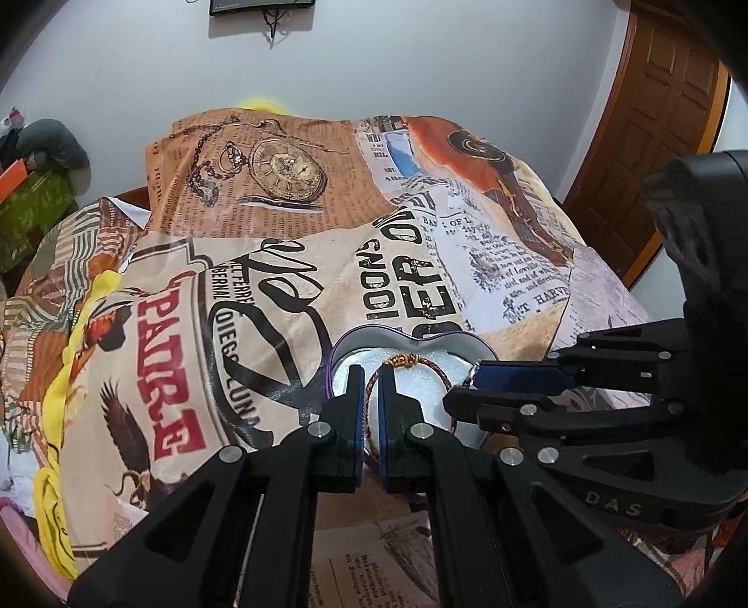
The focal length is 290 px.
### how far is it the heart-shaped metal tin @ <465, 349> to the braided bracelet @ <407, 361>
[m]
Around 0.038 metres, point to point.

